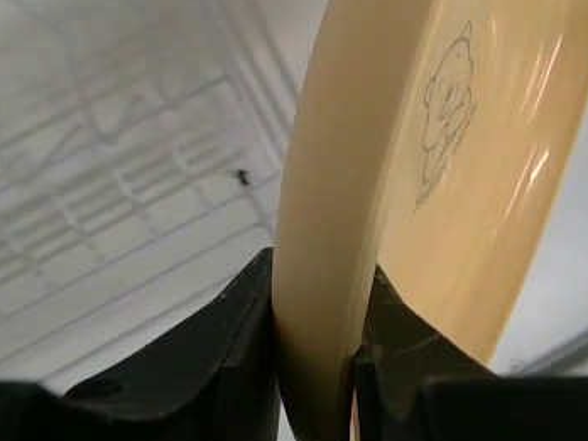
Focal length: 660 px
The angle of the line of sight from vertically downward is 29 deg.
